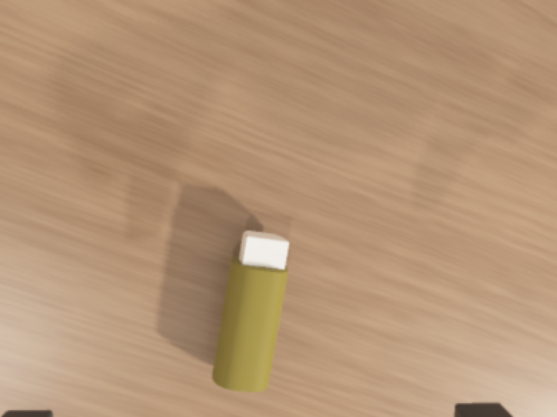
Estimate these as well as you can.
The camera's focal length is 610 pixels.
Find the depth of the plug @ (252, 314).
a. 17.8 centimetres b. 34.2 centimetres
a. 17.8 centimetres
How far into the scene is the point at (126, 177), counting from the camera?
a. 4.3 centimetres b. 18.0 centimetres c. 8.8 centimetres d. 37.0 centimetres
b. 18.0 centimetres
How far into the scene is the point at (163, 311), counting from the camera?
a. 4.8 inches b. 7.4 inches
b. 7.4 inches
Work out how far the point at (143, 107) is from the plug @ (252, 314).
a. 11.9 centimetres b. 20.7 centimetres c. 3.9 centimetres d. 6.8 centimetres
d. 6.8 centimetres
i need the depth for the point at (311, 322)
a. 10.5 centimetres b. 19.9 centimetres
b. 19.9 centimetres
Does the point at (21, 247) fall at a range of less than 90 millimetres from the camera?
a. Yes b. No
b. No
